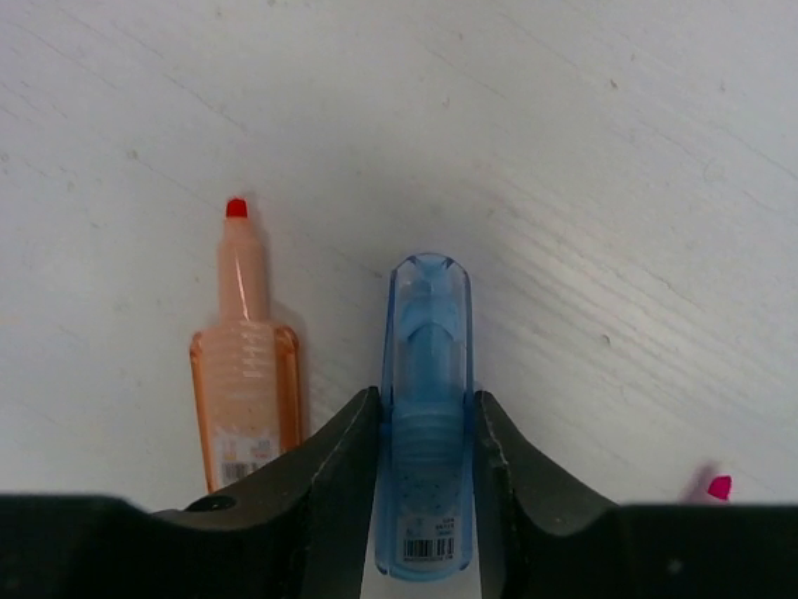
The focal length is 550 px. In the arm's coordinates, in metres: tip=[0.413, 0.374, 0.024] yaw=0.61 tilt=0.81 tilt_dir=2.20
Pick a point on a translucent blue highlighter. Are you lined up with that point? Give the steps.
Translucent blue highlighter: at (423, 543)
Going straight down, the gripper lands at: (426, 405)
Offset right in the picture ≈ 0.000 m
Offset up in the picture ≈ -0.033 m
Picture right, in the arm's axes = (cos(yaw), sin(yaw)) = (cos(0.61), sin(0.61)) = (0.820, 0.573)
Picture up, in the arm's axes = (-sin(yaw), cos(yaw)) = (-0.573, 0.820)
Move = offset right × picture right + offset up × picture up = 0.000 × (0.820, 0.573) + (-0.033) × (-0.573, 0.820) = (0.019, -0.027) m
New position = tip + move = (0.413, 0.374) + (0.019, -0.027) = (0.432, 0.347) m
Distance to move = √(0.019² + (-0.027)²) = 0.033 m
Lined up (within 0.02 m)? 0.033 ≥ 0.02, so no
